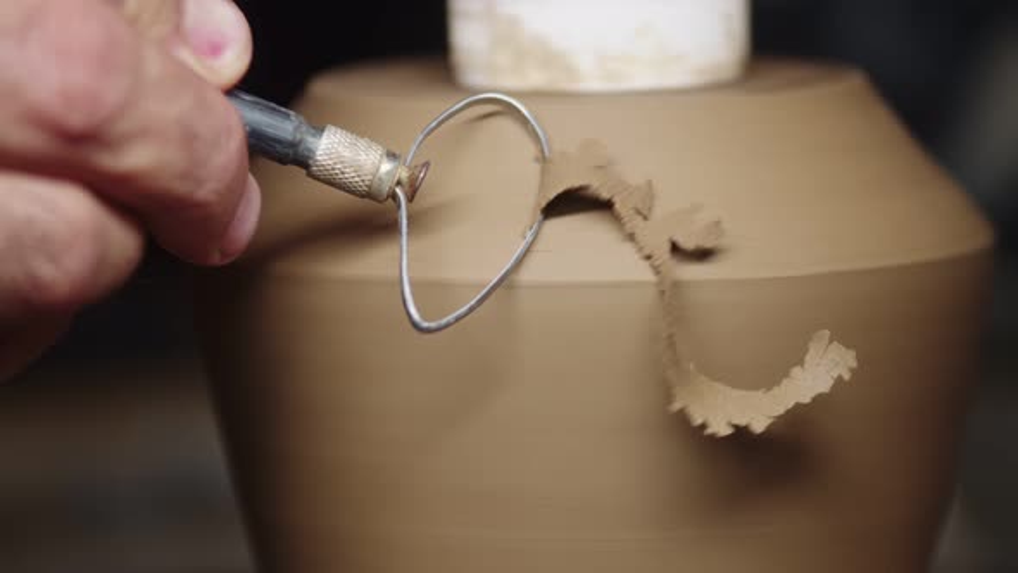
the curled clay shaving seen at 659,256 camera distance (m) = 0.395
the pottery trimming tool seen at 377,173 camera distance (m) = 0.394
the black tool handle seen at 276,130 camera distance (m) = 0.389
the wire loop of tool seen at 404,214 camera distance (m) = 0.401
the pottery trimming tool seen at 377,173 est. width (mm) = 37
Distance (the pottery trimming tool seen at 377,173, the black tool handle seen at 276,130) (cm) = 1.9
